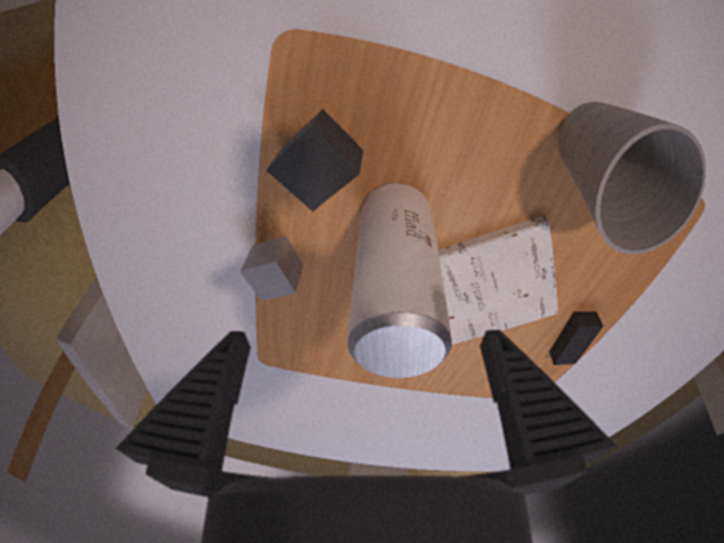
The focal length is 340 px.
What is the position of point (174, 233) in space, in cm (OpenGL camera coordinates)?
(-17.9, 3.7, -29.3)

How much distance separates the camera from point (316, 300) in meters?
0.339

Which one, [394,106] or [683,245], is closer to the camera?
[394,106]

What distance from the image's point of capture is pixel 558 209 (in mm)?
250

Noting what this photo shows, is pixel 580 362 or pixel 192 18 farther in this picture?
pixel 580 362

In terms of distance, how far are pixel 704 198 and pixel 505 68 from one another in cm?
25.7

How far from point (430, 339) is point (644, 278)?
31.3 cm

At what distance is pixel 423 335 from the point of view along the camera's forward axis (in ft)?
0.505

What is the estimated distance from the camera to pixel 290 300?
34.1 cm

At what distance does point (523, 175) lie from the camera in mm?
234

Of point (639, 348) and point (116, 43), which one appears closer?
point (116, 43)

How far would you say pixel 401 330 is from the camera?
152 millimetres

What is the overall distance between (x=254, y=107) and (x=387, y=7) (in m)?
0.113

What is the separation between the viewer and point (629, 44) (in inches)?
5.96

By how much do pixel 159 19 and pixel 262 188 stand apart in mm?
159

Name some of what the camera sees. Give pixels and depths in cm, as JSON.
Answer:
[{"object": "book", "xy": [499, 279], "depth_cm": 29.2}, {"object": "can", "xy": [398, 287], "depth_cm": 16.3}, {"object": "cube", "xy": [272, 268], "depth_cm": 26.5}, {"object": "box", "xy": [575, 337], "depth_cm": 32.4}, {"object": "cup", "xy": [639, 179], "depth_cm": 18.8}, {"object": "block", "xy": [317, 161], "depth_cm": 19.7}]

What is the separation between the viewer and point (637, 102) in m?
0.178

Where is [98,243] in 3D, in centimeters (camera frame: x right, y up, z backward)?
(-29.6, 3.3, -30.5)
